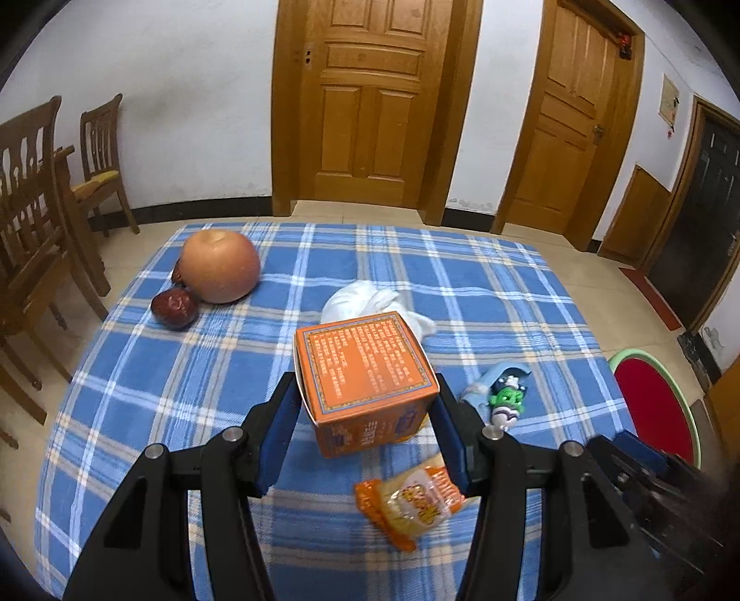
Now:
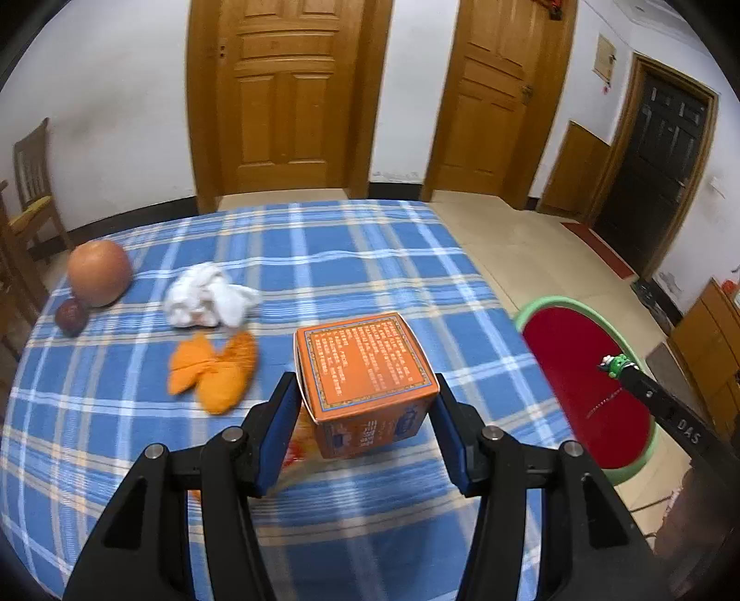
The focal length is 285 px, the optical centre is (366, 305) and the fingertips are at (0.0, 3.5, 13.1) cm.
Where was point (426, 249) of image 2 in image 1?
[544, 296]
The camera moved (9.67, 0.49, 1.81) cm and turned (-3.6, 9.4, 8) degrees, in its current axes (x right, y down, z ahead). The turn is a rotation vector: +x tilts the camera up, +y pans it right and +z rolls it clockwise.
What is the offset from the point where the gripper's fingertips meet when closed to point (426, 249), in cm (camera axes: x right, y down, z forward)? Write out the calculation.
In image 1: (544, 296)
Lens distortion: too large to triangulate
Depth ~ 30.9 cm
Right of the camera ~ 6.6 cm
Down from the camera ~ -6.3 cm
From the fingertips = (right, down, depth) - fingertips = (6.6, -6.3, 30.9) - (0.0, 3.5, 13.1) = (6.6, -9.8, 17.8) cm
Between the fingers? no
